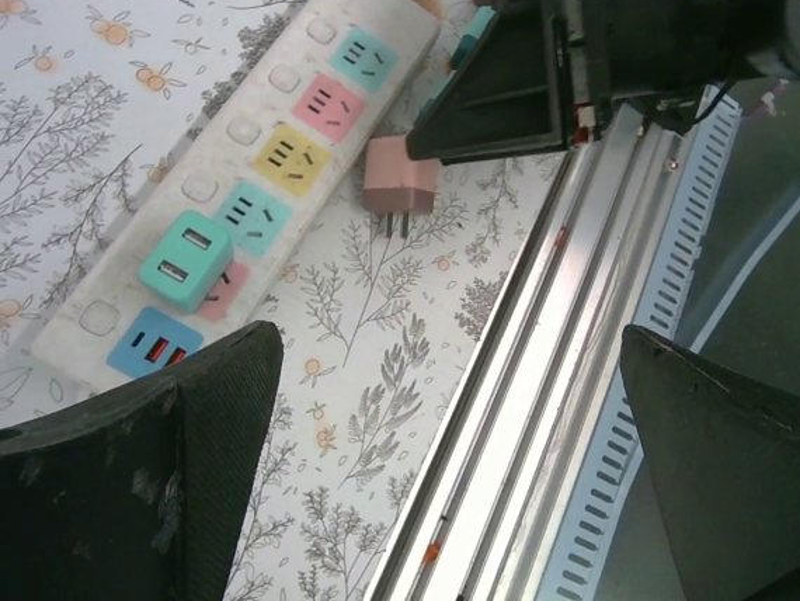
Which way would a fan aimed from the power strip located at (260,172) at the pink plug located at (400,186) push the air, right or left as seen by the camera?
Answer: right
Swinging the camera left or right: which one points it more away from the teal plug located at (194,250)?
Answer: right
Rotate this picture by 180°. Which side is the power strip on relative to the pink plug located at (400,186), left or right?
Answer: right
